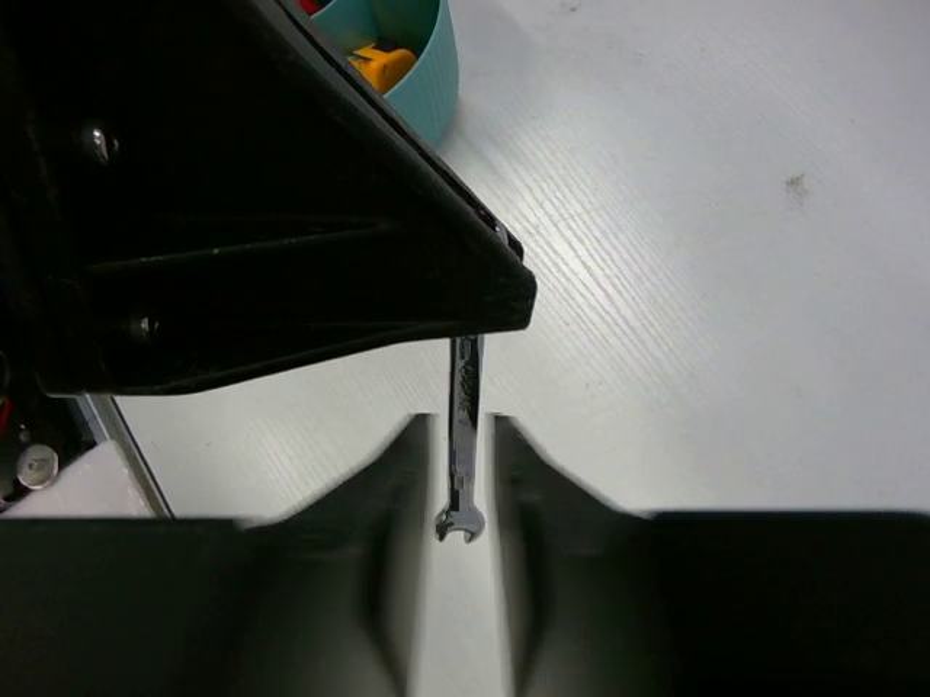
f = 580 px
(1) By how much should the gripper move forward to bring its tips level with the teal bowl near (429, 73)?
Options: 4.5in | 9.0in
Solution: 9.0in
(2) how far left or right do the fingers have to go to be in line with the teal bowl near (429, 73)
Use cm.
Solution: 1.8cm left
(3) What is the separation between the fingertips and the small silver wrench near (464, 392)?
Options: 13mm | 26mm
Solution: 13mm
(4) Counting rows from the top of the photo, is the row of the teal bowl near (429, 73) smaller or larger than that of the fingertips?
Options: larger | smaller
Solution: smaller
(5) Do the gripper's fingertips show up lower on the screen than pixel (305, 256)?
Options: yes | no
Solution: yes
